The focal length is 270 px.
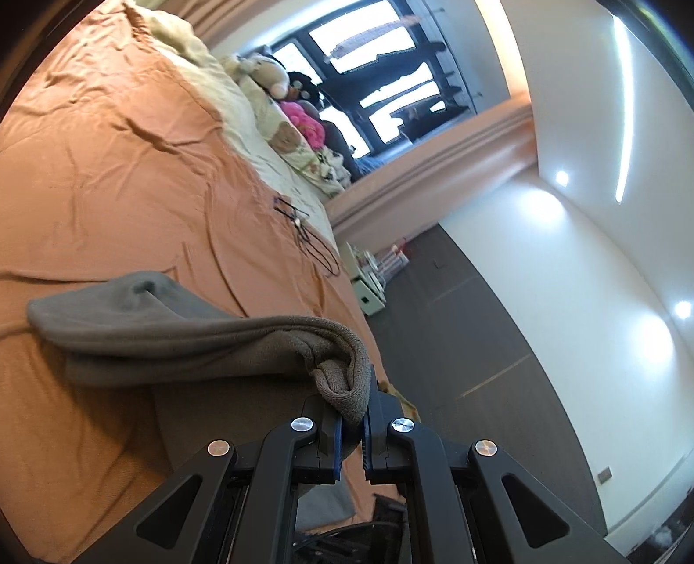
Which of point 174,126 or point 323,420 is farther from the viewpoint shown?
point 174,126

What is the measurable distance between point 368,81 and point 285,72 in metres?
0.68

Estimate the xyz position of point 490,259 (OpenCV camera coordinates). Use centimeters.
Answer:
(104.8, -17.6, 177.9)

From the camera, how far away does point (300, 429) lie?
0.07 m

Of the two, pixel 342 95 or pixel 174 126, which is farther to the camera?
pixel 342 95

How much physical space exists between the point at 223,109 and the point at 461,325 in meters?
1.77

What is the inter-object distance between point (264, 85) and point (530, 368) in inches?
89.82

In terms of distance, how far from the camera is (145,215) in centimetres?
35.5

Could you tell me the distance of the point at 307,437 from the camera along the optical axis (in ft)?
0.23

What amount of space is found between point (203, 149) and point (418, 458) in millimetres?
832

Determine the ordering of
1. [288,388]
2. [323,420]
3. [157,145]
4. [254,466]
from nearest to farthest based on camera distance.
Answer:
[254,466] < [323,420] < [288,388] < [157,145]

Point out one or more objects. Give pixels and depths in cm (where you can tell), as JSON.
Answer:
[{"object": "orange bedsheet", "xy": [110, 172]}, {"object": "grey garment", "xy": [180, 334], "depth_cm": 10.5}, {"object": "thin black cord", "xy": [312, 243]}]

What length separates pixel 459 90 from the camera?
69.86 inches

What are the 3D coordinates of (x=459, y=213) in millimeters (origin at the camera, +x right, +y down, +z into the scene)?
(958, -594, 2113)

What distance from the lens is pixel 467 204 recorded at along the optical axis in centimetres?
211.0

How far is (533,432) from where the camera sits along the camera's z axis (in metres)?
1.09

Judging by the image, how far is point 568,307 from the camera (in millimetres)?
1305

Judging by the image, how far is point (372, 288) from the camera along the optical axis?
1.91 m
